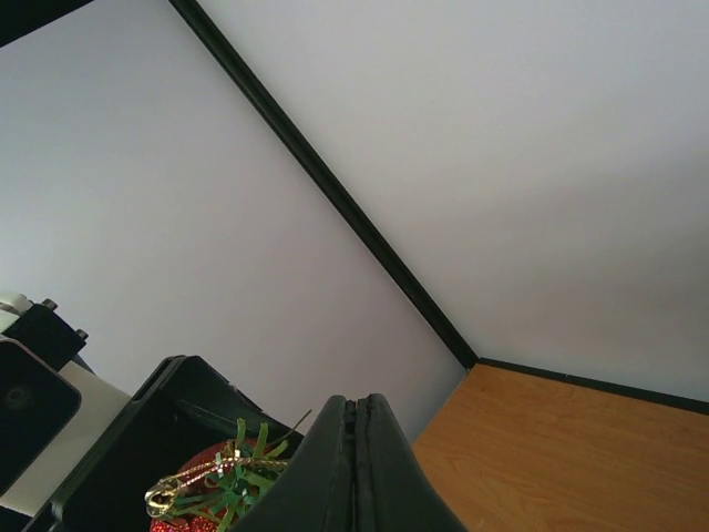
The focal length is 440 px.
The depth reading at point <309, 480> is 5.9 cm.
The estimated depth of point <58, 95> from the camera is 64.8 cm.
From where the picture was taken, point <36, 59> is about 63.8 cm away.
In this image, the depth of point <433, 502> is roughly 5.5 cm.
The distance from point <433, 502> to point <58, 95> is 80.1 cm.
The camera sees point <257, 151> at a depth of 77.8 cm.
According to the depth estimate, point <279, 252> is 78.6 cm from the camera.
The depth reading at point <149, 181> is 69.7 cm.
